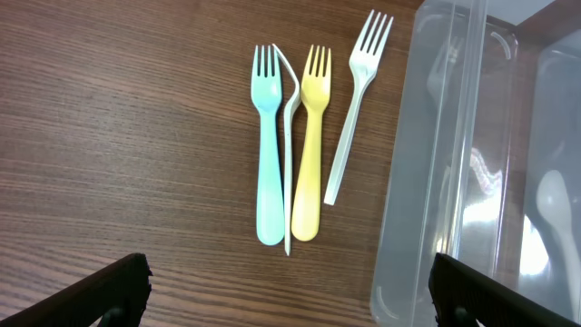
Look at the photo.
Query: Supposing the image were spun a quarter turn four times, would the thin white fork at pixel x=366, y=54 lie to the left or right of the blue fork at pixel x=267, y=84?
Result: right
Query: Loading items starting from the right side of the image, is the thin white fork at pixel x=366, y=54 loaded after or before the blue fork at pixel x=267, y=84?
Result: before
